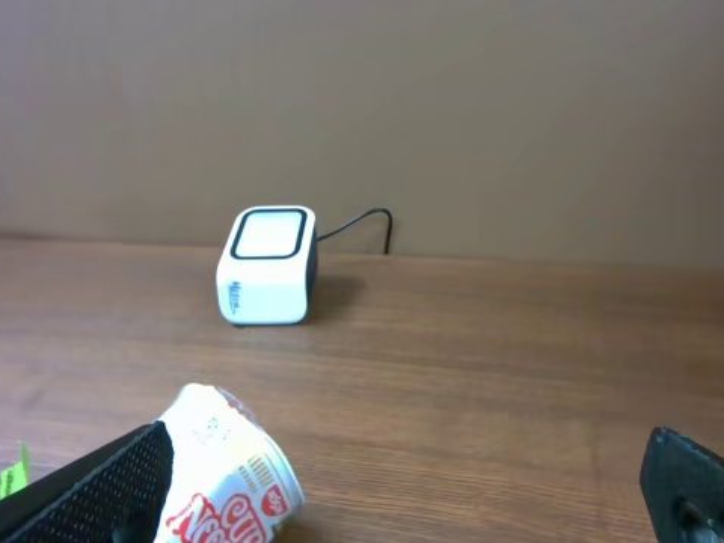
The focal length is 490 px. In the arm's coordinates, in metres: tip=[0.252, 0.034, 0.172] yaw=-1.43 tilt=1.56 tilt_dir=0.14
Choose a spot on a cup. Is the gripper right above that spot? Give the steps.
Cup: pixel (231, 483)
Spot straight below the gripper: below the picture
Offset right in the picture ≈ -0.084 m
Offset up in the picture ≈ 0.090 m
Picture right, in the arm's axes = (cos(yaw), sin(yaw)) = (cos(-1.43), sin(-1.43)) = (0.140, -0.990)
Picture up, in the arm's axes = (-sin(yaw), cos(yaw)) = (0.990, 0.140)
Move = offset right × picture right + offset up × picture up = -0.084 × (0.140, -0.990) + 0.090 × (0.990, 0.140) = (0.077, 0.096) m
Goal = tip + move = (0.252, 0.034) + (0.077, 0.096) = (0.329, 0.130) m
Length of the move = √(0.077² + 0.096²) = 0.123 m
Lined up (within 0.02 m)? 0.123 ≥ 0.02, so no
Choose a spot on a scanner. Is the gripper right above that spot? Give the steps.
Scanner: pixel (267, 264)
Spot straight below the gripper: below the picture
Offset right in the picture ≈ -0.141 m
Offset up in the picture ≈ 0.364 m
Picture right, in the arm's axes = (cos(yaw), sin(yaw)) = (cos(-1.43), sin(-1.43)) = (0.140, -0.990)
Picture up, in the arm's axes = (-sin(yaw), cos(yaw)) = (0.990, 0.140)
Move = offset right × picture right + offset up × picture up = -0.141 × (0.140, -0.990) + 0.364 × (0.990, 0.140) = (0.341, 0.191) m
Goal = tip + move = (0.252, 0.034) + (0.341, 0.191) = (0.593, 0.225) m
Length of the move = √(0.341² + 0.191²) = 0.391 m
Lined up (within 0.02 m)? 0.391 ≥ 0.02, so no
